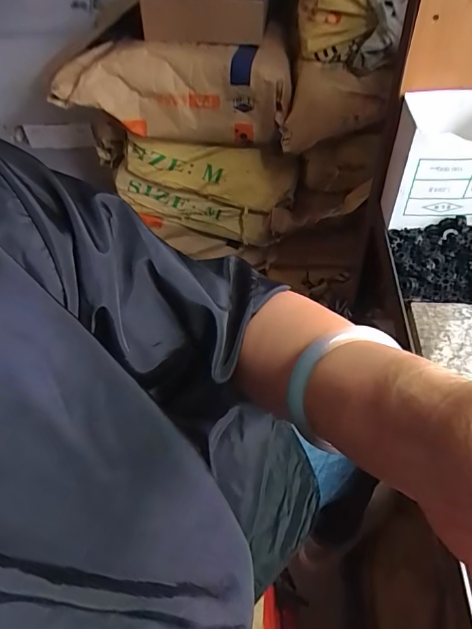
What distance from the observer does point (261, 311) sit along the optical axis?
279 mm

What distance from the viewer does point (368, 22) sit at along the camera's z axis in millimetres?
837

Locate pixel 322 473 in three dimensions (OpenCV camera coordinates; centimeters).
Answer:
(10.4, 19.1, 51.2)

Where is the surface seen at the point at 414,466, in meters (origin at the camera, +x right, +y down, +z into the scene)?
(0.064, 0.055, 0.153)

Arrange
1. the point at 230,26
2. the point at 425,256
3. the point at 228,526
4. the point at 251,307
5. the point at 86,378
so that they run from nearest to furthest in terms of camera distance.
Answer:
the point at 86,378, the point at 251,307, the point at 228,526, the point at 425,256, the point at 230,26

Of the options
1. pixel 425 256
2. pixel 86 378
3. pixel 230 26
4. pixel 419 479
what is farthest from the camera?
pixel 230 26

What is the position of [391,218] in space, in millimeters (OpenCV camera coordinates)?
(207, -128, 565)

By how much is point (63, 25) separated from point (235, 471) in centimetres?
150.8

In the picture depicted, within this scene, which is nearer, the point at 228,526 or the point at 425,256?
the point at 228,526

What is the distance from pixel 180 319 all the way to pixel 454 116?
0.465 m

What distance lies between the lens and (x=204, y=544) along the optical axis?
0.308m

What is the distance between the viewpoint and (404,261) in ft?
1.744

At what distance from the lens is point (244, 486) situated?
18.62 inches

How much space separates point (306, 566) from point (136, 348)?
730mm

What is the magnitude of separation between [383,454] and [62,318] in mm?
157

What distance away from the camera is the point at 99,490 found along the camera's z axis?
229 mm

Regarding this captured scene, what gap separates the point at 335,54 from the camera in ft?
2.986

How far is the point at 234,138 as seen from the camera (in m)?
1.011

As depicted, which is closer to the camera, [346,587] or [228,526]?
[228,526]

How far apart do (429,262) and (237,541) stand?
0.383 metres

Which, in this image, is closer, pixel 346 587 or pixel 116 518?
pixel 116 518

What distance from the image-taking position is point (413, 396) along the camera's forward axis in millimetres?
158

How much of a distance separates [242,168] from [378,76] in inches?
14.37
